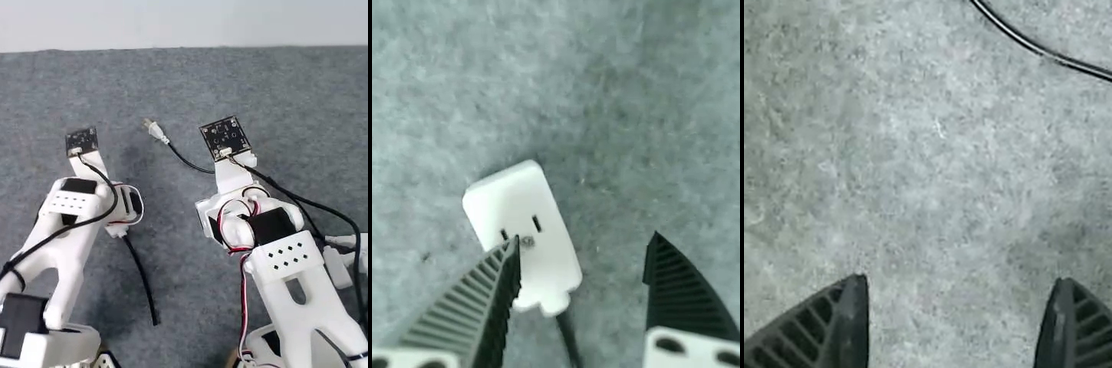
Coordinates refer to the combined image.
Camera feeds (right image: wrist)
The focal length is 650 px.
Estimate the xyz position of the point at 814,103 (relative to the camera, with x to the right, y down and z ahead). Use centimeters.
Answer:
(-3.8, -2.7, 22.0)

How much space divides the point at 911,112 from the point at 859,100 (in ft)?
0.059

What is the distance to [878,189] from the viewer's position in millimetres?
217

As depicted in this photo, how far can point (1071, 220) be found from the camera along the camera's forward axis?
8.53 inches

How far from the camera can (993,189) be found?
217 mm

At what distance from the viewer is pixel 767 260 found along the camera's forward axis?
213mm

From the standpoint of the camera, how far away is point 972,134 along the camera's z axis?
22.0 centimetres

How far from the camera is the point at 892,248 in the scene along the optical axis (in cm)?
21.4

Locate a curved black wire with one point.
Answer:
[1008,28]

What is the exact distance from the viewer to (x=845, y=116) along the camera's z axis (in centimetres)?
22.0

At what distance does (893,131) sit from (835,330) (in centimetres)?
11.4

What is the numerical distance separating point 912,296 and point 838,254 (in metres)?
0.028

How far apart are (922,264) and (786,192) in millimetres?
51

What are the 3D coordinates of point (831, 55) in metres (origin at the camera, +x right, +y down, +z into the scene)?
(-0.033, -0.044, 0.223)

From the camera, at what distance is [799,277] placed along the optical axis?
213mm
